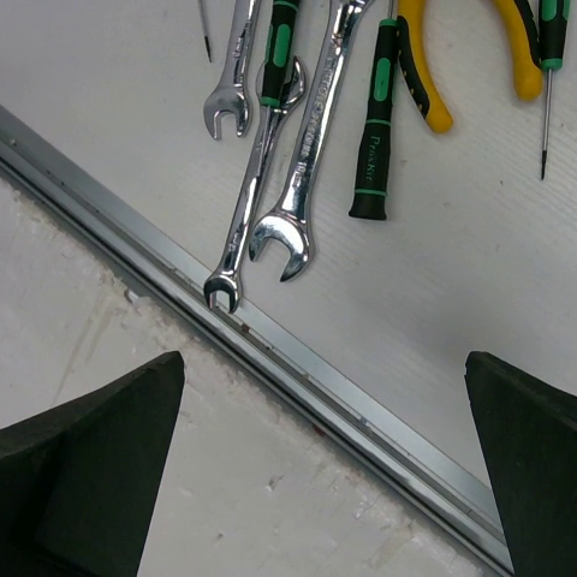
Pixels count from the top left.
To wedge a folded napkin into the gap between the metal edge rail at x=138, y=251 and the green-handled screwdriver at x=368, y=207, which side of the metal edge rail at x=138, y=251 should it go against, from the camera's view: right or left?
right
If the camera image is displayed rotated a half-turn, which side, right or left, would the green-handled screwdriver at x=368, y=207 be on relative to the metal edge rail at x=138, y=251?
left
